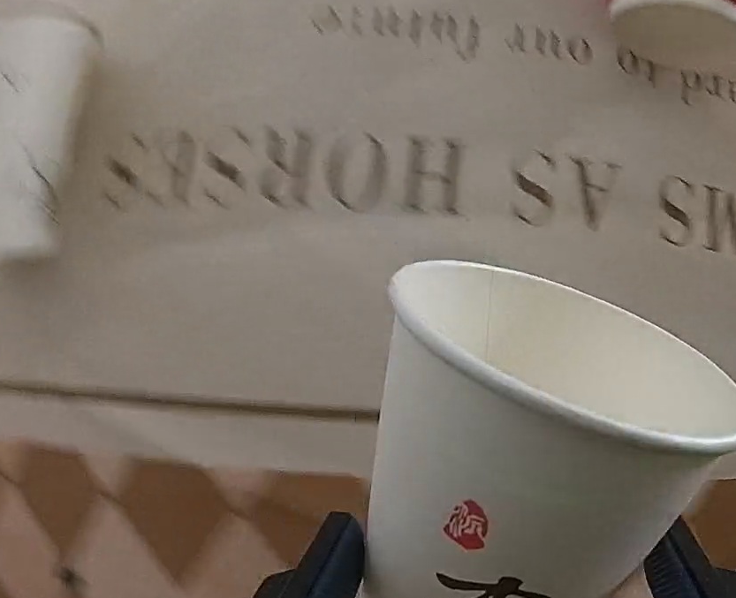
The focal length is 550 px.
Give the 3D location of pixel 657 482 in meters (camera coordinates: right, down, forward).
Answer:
(0.040, 0.026, 0.065)

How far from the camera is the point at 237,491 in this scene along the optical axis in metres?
0.196

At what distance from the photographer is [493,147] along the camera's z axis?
7.69 inches

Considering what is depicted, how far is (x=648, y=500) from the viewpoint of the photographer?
0.220ft

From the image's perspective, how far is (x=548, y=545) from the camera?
0.072 m

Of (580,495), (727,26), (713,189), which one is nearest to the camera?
(580,495)

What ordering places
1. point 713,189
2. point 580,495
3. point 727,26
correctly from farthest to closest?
point 713,189, point 727,26, point 580,495

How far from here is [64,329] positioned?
20.3cm

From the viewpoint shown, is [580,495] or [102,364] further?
[102,364]

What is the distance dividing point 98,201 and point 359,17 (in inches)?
4.97

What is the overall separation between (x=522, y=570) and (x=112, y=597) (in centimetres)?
20.7

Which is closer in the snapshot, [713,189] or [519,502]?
[519,502]

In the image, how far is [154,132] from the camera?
20.4 centimetres

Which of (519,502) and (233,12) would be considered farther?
(233,12)

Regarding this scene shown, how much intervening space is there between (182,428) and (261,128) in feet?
0.382

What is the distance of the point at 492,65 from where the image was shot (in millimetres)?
197

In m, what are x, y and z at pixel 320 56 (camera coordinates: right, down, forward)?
(-0.023, -0.096, 0.201)

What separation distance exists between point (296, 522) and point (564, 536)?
0.144 meters

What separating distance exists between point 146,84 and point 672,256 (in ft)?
0.748

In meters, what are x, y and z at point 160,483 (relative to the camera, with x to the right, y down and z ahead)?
(-0.086, 0.069, 0.198)

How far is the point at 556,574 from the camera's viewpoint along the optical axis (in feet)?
0.245

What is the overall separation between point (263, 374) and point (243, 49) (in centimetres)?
12.9

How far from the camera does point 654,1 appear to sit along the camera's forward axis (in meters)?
0.146
